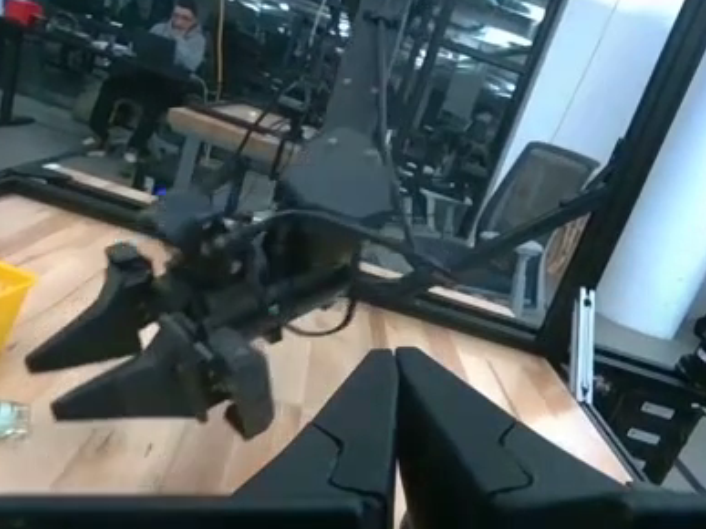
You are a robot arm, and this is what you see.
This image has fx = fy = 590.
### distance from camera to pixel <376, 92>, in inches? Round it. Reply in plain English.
Pixel <376, 92> has a depth from the camera of 18 in.

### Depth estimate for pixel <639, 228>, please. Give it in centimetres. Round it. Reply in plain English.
In camera coordinates, pixel <639, 228> has a depth of 363 cm.

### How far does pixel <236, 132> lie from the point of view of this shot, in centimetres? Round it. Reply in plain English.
Along the camera's viewing axis, pixel <236, 132> is 193 cm out.

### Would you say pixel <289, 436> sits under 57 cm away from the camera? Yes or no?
yes

